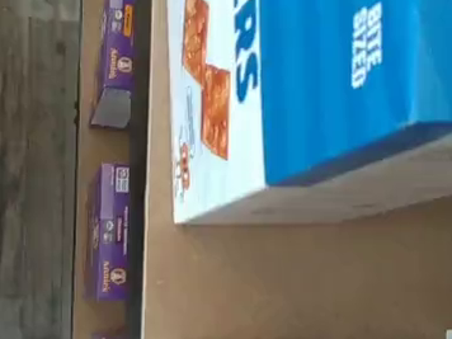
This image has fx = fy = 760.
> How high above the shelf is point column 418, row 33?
21 cm
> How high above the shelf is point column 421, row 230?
0 cm
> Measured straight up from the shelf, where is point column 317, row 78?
17 cm
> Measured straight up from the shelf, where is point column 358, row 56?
19 cm
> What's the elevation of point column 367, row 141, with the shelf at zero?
19 cm
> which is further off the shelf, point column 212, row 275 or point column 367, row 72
point column 367, row 72
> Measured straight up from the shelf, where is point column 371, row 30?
20 cm
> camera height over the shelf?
32 cm
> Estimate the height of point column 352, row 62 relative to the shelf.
19 cm
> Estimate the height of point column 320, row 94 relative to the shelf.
17 cm
